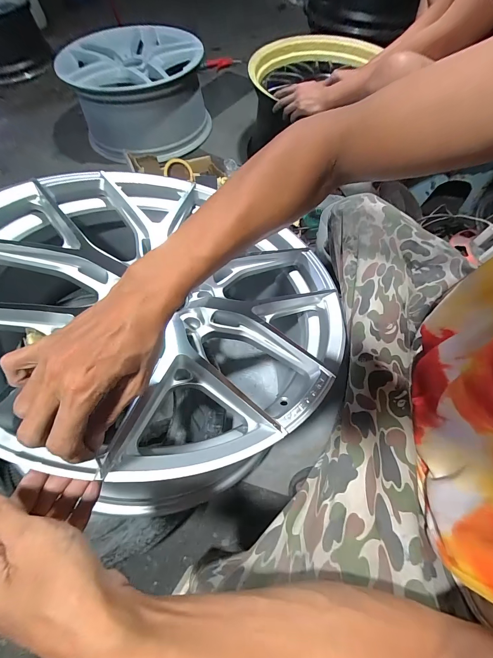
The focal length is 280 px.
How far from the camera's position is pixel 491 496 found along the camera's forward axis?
0.243 m

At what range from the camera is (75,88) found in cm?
96.3

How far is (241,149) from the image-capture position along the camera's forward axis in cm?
121.4

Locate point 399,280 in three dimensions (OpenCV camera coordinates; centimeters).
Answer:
(23.9, -7.6, 44.5)

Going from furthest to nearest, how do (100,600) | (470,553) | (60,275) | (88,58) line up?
(88,58) > (60,275) > (470,553) > (100,600)

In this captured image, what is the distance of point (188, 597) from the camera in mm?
203

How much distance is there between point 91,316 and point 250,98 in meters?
1.444

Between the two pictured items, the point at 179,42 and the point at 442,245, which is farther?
the point at 179,42

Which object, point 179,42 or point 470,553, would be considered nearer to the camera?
point 470,553

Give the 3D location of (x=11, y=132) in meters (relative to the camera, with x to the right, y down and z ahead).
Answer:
(-0.975, -0.816, 1.179)

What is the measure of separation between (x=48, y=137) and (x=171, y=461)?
5.053 feet

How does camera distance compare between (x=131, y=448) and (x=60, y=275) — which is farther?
(x=60, y=275)

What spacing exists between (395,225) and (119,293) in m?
0.461

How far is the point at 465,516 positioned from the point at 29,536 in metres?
0.336

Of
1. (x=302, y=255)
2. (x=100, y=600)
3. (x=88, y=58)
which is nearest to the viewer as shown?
(x=100, y=600)

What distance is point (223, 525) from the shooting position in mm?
584

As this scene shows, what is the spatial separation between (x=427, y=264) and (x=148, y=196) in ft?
1.837

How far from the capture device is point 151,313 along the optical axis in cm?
23.4

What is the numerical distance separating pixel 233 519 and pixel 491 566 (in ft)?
1.607

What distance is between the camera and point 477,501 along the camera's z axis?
0.249 metres

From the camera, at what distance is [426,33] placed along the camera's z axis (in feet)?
1.898

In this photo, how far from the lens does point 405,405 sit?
35.0 cm

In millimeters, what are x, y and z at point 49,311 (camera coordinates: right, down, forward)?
(-254, -23, 366)
